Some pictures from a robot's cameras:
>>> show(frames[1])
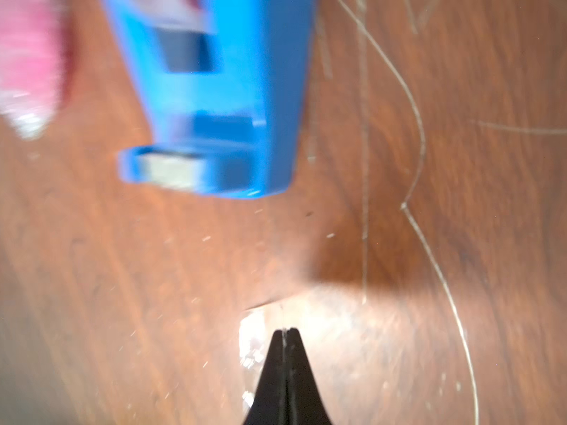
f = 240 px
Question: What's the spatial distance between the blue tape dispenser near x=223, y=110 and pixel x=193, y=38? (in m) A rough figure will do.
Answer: 0.02

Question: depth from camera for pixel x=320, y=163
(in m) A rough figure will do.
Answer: 0.10

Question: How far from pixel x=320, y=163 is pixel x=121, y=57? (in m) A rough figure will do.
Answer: 0.12

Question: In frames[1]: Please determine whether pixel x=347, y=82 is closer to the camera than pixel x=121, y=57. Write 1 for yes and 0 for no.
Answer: 1

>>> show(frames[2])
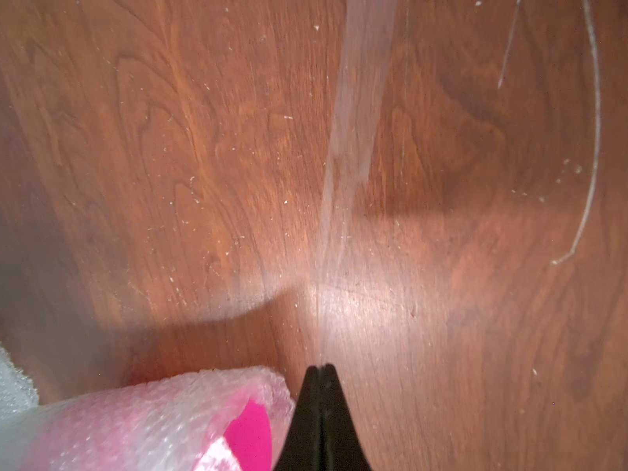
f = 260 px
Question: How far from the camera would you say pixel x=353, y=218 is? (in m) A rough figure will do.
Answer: 0.14

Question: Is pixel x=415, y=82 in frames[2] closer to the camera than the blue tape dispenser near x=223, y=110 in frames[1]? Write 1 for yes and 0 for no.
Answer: 0

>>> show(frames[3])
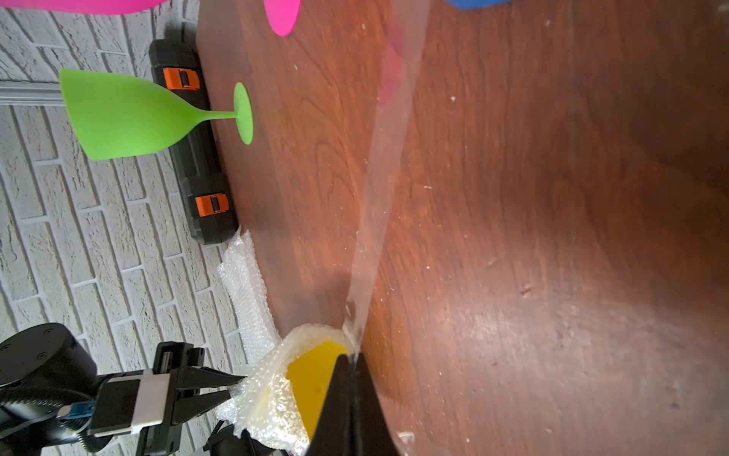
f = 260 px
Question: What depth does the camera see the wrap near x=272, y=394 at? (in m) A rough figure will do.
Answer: 0.19

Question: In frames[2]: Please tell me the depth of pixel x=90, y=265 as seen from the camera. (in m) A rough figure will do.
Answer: 0.21

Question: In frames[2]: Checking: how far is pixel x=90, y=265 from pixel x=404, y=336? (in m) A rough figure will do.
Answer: 0.24

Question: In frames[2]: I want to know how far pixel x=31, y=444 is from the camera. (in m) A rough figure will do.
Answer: 0.19

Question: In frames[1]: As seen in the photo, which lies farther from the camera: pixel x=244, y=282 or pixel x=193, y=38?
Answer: pixel x=244, y=282

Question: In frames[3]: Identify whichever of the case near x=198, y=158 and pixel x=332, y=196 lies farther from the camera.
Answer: case near x=198, y=158

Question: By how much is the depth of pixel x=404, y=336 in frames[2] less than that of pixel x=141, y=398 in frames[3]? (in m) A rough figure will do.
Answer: 0.07

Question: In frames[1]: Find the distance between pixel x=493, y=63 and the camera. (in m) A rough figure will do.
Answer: 0.07

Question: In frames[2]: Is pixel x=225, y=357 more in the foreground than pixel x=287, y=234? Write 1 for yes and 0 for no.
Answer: 0

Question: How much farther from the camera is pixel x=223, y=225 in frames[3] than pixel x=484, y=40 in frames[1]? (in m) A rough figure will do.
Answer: 0.44

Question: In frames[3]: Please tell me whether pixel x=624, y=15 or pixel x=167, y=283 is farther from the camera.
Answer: pixel x=167, y=283

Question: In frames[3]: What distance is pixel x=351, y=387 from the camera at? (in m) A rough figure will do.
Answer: 0.08

